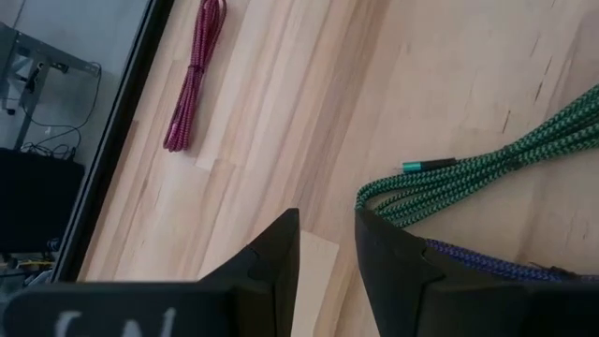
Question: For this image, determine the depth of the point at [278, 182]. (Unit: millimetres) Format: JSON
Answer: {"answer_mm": 237}

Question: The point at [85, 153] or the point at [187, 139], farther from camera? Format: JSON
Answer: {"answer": "point at [85, 153]"}

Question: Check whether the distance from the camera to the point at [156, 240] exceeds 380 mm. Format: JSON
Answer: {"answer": false}

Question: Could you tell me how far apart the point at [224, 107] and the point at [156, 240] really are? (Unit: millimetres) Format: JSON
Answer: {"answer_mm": 145}

